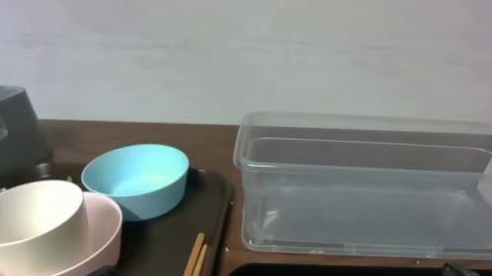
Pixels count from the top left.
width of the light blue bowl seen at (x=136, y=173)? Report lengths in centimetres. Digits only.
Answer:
11.2
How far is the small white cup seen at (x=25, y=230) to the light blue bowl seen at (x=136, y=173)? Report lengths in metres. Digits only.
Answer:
0.175
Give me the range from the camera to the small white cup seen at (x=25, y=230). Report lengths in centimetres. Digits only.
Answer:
26.1
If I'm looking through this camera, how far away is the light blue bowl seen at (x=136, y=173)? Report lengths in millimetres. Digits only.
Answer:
429
